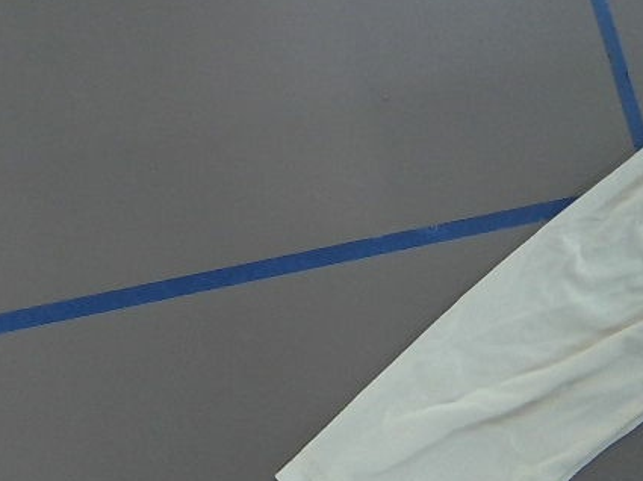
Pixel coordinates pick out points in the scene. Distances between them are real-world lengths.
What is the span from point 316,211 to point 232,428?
0.12 meters

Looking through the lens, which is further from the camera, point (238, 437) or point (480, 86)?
point (480, 86)

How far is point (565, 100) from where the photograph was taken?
41.8 cm

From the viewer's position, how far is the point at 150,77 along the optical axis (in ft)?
1.22

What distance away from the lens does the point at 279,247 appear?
36.9 cm

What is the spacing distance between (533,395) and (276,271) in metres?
0.15

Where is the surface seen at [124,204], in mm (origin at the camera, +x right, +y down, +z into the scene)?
(-101, -18, 357)

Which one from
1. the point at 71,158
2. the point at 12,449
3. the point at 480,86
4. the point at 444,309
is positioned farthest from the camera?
the point at 480,86

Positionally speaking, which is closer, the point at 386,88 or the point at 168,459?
the point at 168,459

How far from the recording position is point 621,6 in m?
0.44

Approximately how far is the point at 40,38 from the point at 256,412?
226 millimetres

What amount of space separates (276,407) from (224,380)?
0.097 ft

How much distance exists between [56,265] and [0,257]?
0.091ft

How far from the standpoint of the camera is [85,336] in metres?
0.34

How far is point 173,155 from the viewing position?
36.7cm

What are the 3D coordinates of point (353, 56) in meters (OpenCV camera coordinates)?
(0.017, -0.102, 0.397)

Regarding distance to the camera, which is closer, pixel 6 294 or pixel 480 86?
pixel 6 294

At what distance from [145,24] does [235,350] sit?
181mm

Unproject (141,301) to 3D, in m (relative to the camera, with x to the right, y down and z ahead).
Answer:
(-0.091, 0.031, 0.350)

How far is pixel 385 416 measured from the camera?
1.176ft

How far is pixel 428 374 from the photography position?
1.205 feet

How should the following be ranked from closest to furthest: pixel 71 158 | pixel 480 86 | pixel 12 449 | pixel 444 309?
pixel 12 449
pixel 71 158
pixel 444 309
pixel 480 86

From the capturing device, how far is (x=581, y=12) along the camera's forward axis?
431 mm
